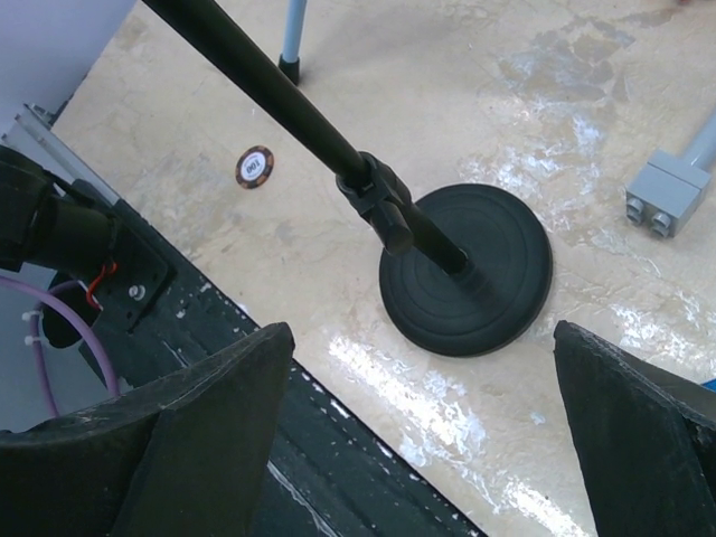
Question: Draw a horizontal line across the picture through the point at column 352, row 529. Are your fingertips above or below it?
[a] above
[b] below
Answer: [a] above

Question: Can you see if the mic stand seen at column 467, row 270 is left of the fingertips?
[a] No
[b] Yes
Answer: [a] No

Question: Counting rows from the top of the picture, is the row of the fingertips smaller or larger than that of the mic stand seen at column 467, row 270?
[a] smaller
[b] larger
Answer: [b] larger

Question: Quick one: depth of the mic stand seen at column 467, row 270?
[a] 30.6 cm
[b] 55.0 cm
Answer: [a] 30.6 cm

